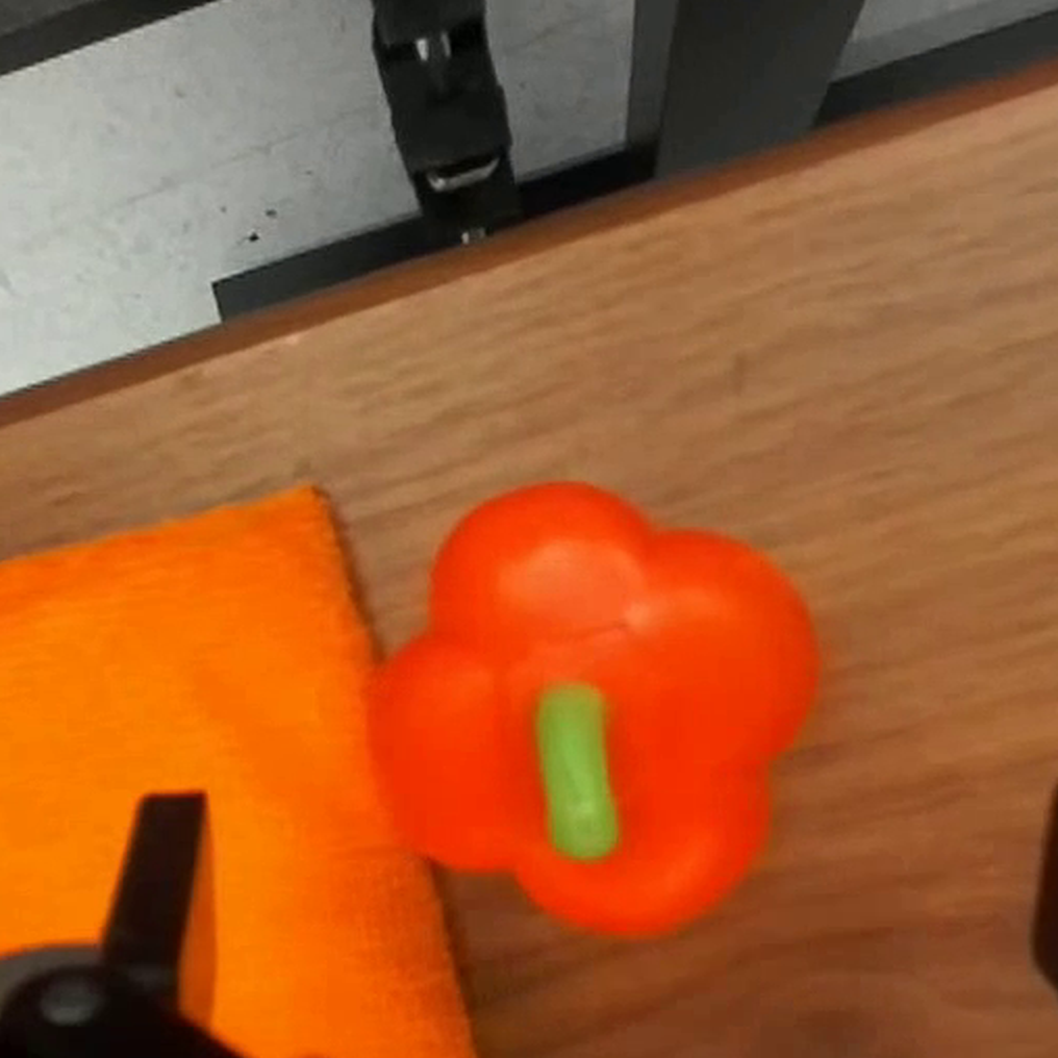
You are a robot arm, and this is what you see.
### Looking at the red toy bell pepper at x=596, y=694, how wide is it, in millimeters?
42 mm.

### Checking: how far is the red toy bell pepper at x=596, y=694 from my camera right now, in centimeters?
15.8 cm.

